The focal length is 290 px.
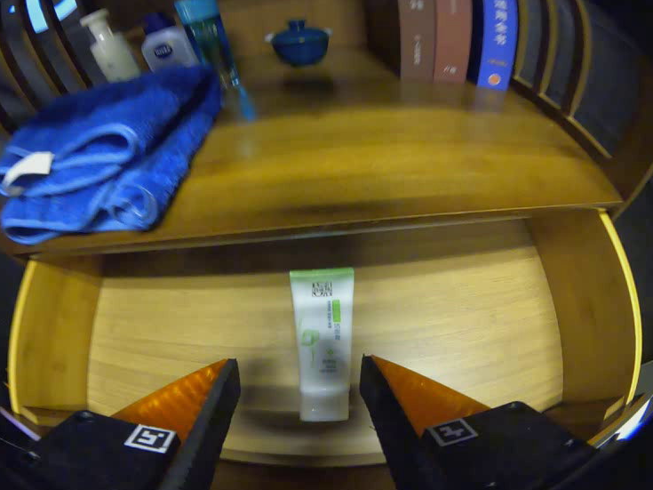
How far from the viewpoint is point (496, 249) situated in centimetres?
26.2

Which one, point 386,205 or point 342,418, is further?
point 342,418

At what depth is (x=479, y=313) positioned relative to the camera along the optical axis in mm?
232

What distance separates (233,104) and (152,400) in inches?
10.47

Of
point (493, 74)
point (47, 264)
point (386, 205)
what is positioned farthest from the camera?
point (493, 74)

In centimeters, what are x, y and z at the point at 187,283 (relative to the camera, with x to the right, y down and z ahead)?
(-13.6, 4.4, 26.1)

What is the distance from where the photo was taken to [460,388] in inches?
7.90

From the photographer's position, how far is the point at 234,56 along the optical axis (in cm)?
32.0

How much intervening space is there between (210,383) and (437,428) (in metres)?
0.096

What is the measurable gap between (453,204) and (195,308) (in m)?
0.237

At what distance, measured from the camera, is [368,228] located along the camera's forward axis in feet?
0.485

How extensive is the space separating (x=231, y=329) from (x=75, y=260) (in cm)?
19.2

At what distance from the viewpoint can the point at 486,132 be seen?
183 millimetres

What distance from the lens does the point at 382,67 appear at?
0.850ft

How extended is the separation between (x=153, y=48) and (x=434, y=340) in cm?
44.3

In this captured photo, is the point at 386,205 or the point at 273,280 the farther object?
the point at 273,280

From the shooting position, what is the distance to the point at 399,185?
0.156m

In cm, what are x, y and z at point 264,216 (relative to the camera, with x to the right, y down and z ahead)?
(-3.3, -1.7, 15.0)

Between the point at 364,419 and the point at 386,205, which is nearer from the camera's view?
the point at 386,205

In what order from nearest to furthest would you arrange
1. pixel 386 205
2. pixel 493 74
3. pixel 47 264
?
pixel 386 205 → pixel 47 264 → pixel 493 74

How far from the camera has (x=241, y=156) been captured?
0.182 m

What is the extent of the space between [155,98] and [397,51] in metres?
0.221

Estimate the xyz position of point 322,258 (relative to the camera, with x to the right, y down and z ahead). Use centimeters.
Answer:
(-0.3, 1.4, 26.7)
